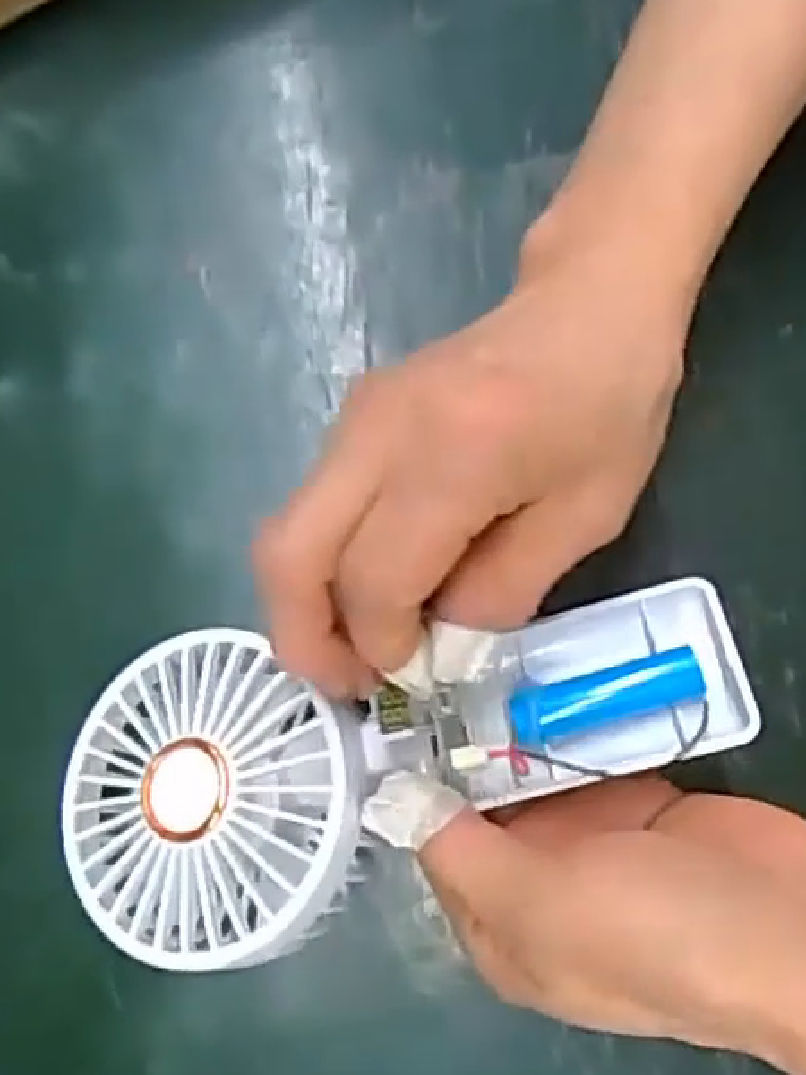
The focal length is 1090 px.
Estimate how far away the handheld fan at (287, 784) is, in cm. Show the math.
Endpoints: (67, 859), (722, 600)
True size ≈ 18.2 cm
Size in pixels = √((722 - 67)² + (859 - 600)²) = 704 px
Distance from the camera = focal length × true size / size in pixels = 1090 × 18.2 / 704 = 28.2 cm
